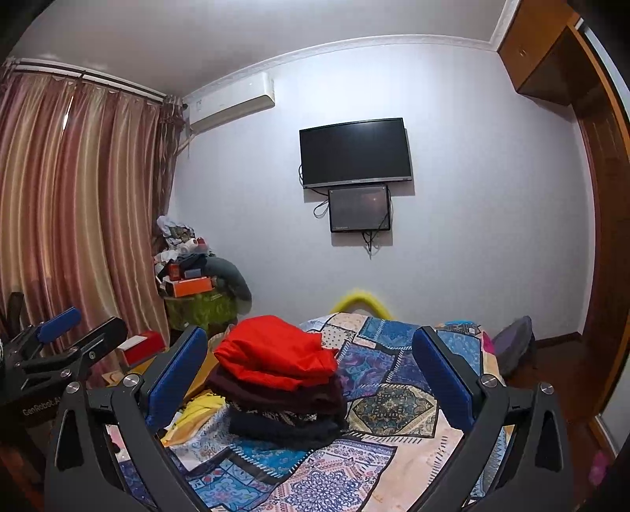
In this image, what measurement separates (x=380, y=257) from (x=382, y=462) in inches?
51.72

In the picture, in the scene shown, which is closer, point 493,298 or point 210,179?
point 493,298

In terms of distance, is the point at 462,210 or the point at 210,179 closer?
the point at 462,210

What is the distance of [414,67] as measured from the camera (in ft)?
3.993

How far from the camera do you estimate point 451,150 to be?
1.263 metres

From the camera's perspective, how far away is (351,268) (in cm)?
161.2

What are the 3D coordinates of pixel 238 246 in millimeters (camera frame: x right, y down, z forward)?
(-550, -113, 1868)

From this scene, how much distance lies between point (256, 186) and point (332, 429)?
1664mm

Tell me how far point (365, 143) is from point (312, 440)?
153.8cm

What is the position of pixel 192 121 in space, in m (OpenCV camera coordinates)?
(-1.014, -1.229, 1.718)

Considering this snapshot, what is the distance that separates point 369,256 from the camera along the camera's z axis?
5.115 feet

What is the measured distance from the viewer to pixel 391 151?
1351 millimetres

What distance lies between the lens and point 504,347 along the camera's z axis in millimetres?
1062

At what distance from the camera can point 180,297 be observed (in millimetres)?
1512

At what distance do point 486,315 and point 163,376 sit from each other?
1.841 meters

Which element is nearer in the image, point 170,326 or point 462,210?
point 462,210

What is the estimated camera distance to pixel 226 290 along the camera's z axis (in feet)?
5.869
